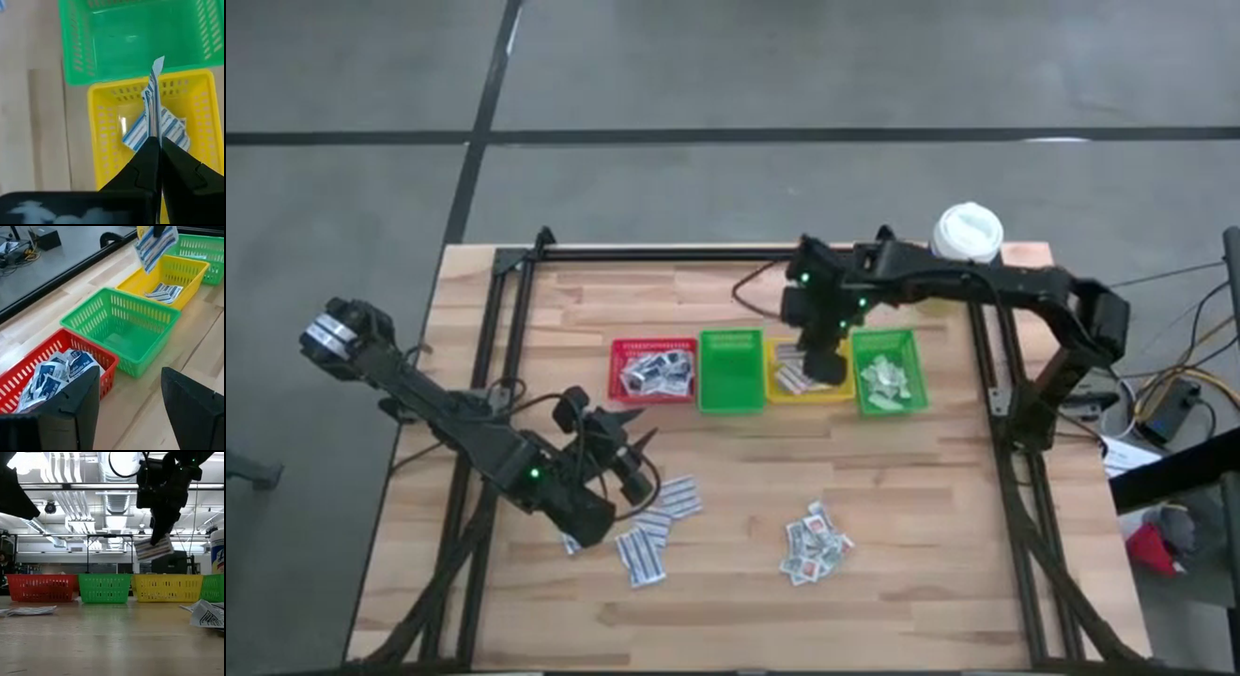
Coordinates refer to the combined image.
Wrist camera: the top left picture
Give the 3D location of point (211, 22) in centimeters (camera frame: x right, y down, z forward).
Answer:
(9.8, -8.9, 19.7)

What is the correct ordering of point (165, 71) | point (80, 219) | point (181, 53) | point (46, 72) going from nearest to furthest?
point (80, 219) → point (165, 71) → point (181, 53) → point (46, 72)

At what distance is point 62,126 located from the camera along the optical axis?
0.263 meters

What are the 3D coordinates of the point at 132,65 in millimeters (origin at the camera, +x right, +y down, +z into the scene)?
(25, -54, 246)

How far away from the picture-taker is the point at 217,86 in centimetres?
22.3

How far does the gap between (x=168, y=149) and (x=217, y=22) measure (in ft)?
0.521

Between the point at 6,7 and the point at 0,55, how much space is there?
6.2 centimetres

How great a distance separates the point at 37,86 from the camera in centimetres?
27.3

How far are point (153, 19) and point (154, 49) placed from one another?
36 millimetres

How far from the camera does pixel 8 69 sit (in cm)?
28.3

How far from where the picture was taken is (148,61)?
0.242m

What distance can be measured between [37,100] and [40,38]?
3.01 inches

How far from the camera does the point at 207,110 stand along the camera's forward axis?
0.599 feet

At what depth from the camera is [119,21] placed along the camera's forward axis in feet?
0.825

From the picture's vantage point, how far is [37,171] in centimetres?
26.6

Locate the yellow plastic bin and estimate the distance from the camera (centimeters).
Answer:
[208, 136], 18.7 centimeters

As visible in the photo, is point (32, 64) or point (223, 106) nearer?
point (223, 106)

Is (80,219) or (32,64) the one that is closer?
(80,219)
